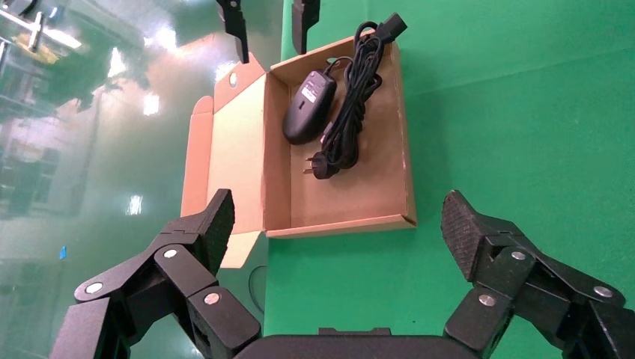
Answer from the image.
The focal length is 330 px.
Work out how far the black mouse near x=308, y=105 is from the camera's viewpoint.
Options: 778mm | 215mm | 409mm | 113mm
409mm
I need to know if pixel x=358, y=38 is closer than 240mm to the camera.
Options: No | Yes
No
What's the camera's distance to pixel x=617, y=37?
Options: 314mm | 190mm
314mm
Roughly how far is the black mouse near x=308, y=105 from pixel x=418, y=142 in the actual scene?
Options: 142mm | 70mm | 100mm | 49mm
142mm
